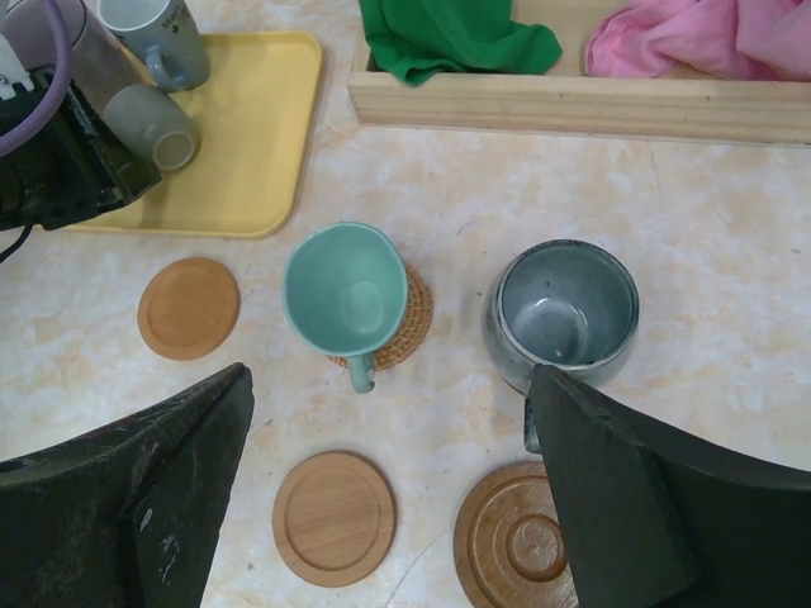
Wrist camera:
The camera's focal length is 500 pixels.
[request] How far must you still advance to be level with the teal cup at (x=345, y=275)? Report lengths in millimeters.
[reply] 185 millimeters
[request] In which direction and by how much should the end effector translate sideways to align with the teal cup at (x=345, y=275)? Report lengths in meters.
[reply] 0.042 meters left
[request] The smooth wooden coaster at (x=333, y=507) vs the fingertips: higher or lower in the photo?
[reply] lower
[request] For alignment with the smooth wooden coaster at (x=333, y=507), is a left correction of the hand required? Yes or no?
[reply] yes
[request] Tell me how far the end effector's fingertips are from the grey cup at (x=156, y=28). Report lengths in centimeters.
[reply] 42.0 centimeters
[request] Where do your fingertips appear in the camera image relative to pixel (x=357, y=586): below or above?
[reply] above
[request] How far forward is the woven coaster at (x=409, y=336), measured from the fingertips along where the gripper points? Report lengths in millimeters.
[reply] 148 millimeters
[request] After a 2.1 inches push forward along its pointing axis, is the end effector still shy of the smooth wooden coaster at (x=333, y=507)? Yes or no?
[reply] no
